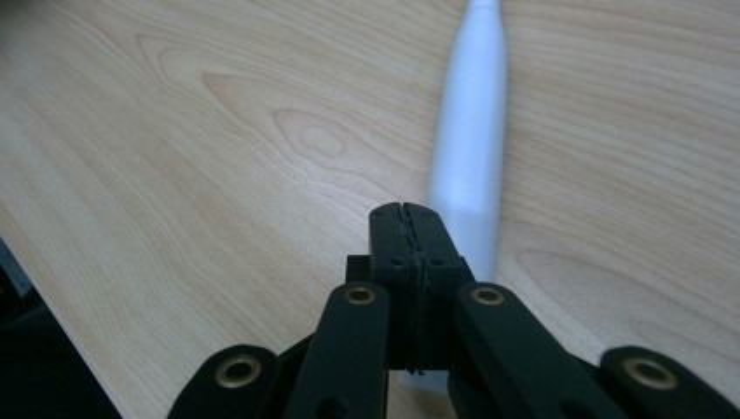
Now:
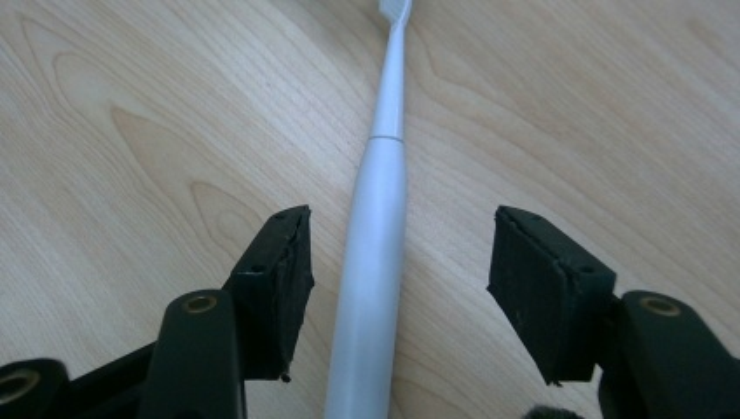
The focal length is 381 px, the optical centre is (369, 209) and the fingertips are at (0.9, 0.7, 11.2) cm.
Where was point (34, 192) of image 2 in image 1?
[137, 150]
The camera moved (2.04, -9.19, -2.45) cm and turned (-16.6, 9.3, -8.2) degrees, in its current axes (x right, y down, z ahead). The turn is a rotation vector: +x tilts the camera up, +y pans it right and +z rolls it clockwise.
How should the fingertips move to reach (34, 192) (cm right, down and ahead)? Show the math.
In image 1: (137, 150)
Lens distortion: small
Without the rotation = (137, 150) rotated by (16.6, -9.3, 8.2) degrees = (29, -37)
Shift in y = -37 - 192 = -229 px
Pixels from centre = -37 - 209 = -246 px
Depth = (focal length * move down - pixels from centre * move ahead) / shift = (381 * (-9.19) - (-246) * (-2.45)) / (-229) = (-3501.39 - 602.7) / (-229) = -4104.09 / (-229) = 17.9 cm
Right of the camera ≈ -15.9 cm
Down from the camera ≈ -0.8 cm
From the fingertips = (right, down, depth) - fingertips = (-15.9, -0.8, 17.9) - (0.9, 0.7, 11.2) = (-16.8, -1.5, 6.7) cm
Is that point where the fingertips would close? no
